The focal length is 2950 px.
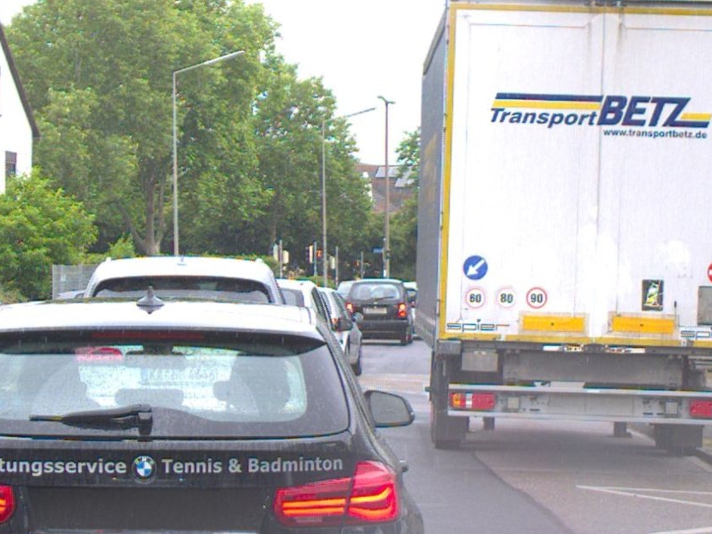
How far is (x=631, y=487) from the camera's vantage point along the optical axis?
22.2m

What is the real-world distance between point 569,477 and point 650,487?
1.25 m

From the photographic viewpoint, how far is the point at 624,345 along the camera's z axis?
2384cm

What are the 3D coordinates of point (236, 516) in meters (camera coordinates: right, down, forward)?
(-0.35, 0.73, 8.64)

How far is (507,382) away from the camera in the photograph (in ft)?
78.6

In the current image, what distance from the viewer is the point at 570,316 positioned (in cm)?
2387

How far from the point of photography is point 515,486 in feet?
71.7

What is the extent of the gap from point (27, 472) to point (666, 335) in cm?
1560

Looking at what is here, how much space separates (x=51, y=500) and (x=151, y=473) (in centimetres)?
31

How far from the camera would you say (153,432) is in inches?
339

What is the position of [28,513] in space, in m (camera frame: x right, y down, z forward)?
(-0.96, 0.72, 8.61)

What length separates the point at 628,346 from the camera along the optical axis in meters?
23.8

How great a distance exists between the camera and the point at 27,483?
28.1ft

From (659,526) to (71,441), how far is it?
35.6ft

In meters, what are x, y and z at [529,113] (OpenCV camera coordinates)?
(1.39, -1.23, 23.82)

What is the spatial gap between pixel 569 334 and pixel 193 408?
14741mm

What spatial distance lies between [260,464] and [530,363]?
15.4 meters

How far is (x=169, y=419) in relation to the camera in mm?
9214
